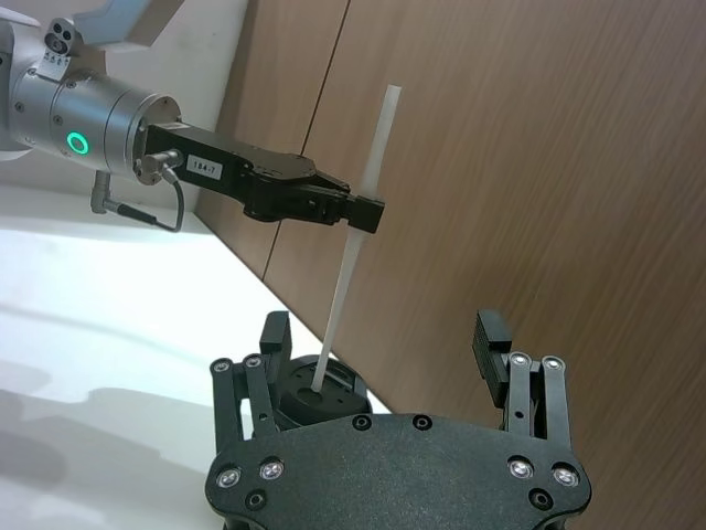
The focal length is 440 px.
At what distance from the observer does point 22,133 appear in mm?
259

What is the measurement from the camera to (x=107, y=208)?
289 millimetres

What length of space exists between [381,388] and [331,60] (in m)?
0.526

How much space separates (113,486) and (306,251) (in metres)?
0.436

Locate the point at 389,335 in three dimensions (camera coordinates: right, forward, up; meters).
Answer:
(0.043, 0.540, -0.088)

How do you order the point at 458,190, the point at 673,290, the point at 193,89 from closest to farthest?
the point at 673,290 < the point at 458,190 < the point at 193,89

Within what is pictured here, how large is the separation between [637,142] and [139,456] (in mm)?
482

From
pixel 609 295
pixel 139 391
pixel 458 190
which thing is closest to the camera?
pixel 609 295

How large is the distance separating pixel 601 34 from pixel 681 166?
14.3cm

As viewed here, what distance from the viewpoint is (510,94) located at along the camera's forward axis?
447 millimetres

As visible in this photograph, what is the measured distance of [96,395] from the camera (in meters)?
0.395

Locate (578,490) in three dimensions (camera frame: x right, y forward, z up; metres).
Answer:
(0.053, 0.102, -0.054)

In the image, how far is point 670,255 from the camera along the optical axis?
1.085 ft

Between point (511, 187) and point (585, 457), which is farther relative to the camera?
point (511, 187)

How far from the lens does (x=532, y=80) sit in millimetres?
429

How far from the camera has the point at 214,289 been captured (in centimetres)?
69.9

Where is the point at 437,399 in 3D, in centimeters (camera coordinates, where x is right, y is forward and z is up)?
(9.1, 48.0, -14.9)

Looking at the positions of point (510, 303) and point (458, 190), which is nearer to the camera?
point (510, 303)

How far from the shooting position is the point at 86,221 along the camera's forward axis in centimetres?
78.5

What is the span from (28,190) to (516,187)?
89.4cm

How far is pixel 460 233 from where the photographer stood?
47.7cm

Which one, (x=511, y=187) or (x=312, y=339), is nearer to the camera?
(x=511, y=187)

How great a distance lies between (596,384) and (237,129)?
2.907 ft
